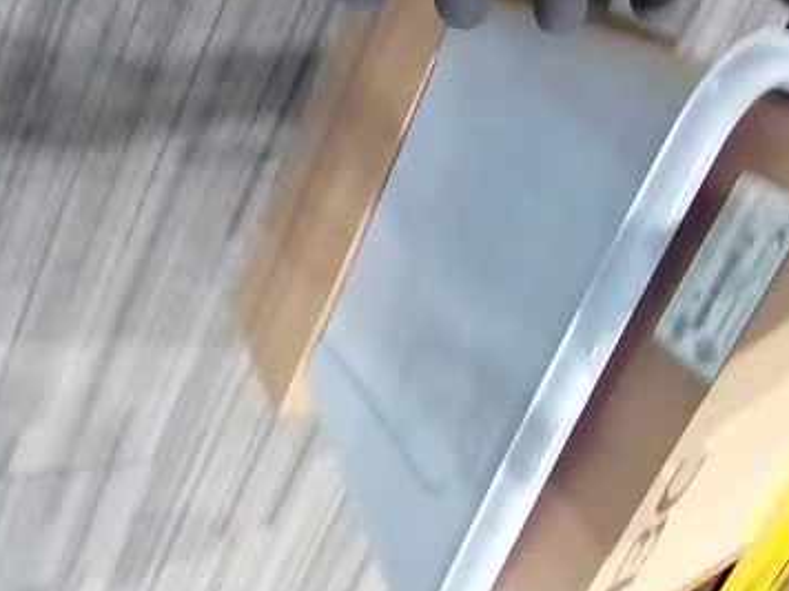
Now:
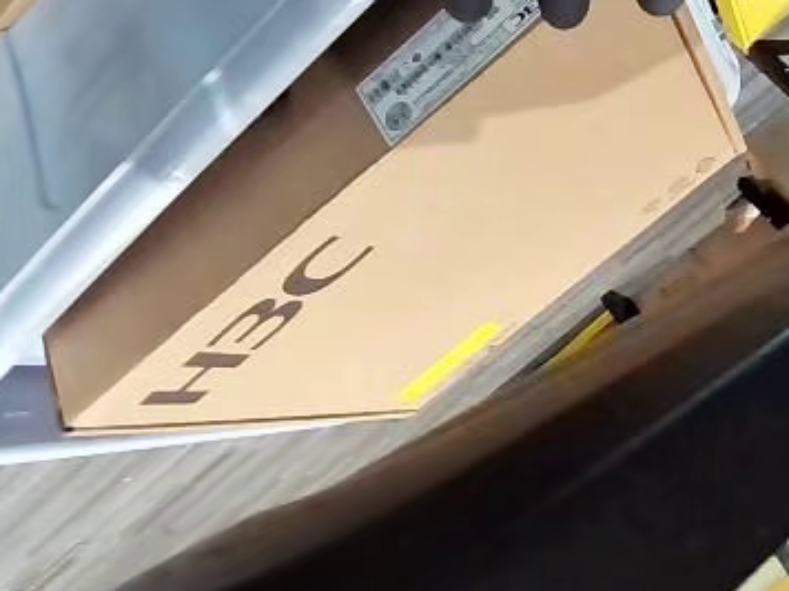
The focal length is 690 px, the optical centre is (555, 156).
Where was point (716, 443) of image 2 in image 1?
on the gripper
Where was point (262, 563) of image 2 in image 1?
on the gripper
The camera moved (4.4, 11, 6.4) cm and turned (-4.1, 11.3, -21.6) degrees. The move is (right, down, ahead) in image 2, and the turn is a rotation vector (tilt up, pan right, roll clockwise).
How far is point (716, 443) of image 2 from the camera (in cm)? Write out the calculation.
Same point in image 1: it moves with the camera, so can't triangulate
Depth ~ 5.2 cm
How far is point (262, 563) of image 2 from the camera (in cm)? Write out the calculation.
Same point in image 1: it moves with the camera, so can't triangulate
Depth ~ 3.9 cm
